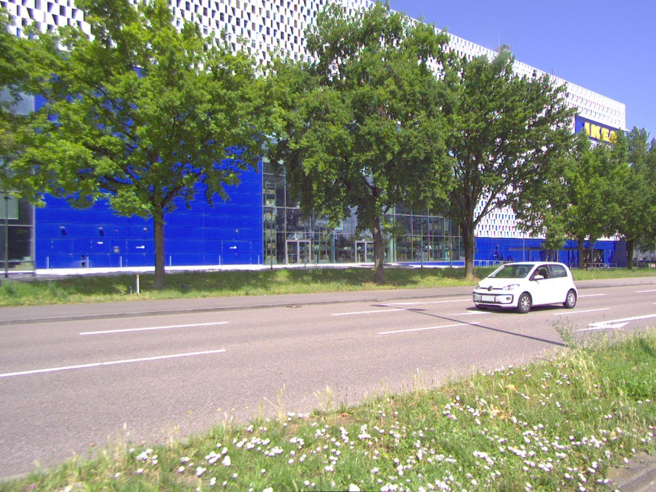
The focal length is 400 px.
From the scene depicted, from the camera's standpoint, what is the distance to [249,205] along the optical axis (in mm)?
36663

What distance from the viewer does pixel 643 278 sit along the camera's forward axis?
28.6 meters

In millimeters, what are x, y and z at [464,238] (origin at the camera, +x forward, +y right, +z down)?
(27872, 9541, -500)

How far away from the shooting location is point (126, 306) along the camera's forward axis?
42.9 feet

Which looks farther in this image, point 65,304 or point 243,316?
point 65,304

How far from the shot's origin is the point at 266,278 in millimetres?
22197

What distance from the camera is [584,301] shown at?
44.9 feet

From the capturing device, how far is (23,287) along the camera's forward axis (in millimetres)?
15550

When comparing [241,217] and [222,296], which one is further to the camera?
[241,217]

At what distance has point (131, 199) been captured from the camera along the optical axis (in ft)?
50.3

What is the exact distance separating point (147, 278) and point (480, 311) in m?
16.4

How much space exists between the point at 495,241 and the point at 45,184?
170 feet

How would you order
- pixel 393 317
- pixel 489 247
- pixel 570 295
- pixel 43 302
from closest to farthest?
pixel 393 317 → pixel 570 295 → pixel 43 302 → pixel 489 247

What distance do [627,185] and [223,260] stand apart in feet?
126

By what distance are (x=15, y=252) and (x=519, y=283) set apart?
103 feet

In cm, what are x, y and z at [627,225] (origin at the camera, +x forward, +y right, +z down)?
(4548, 3447, -228)

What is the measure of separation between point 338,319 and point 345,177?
12670 millimetres

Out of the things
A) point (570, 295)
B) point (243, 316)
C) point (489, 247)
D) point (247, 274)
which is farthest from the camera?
point (489, 247)

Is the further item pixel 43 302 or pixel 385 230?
pixel 385 230

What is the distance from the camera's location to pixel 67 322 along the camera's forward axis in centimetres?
1054

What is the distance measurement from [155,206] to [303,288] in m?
7.33

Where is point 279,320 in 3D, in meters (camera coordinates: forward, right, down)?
(10.10, -1.21, 1.78)

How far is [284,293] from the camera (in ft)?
55.6
